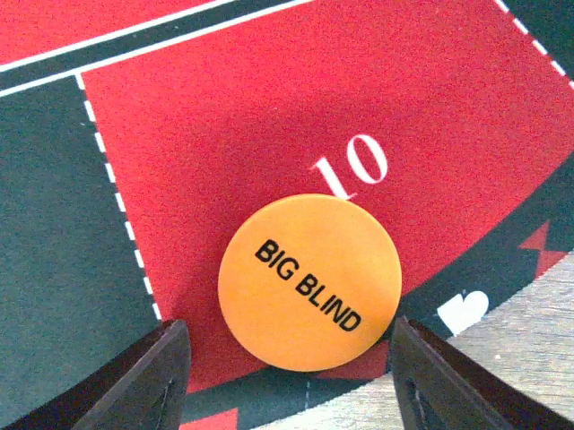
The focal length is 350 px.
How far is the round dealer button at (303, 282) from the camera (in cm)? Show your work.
Real size ≈ 4.7 cm
Edge pixels: (219, 282), (400, 282)
Apparent size = 400 − 219 = 181 px
Distance from the camera = focal length × real size ÷ apparent size = 350 × 4.7 ÷ 181 = 9.1 cm
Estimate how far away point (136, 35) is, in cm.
8.2
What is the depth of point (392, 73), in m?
0.088
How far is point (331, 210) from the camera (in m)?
0.088
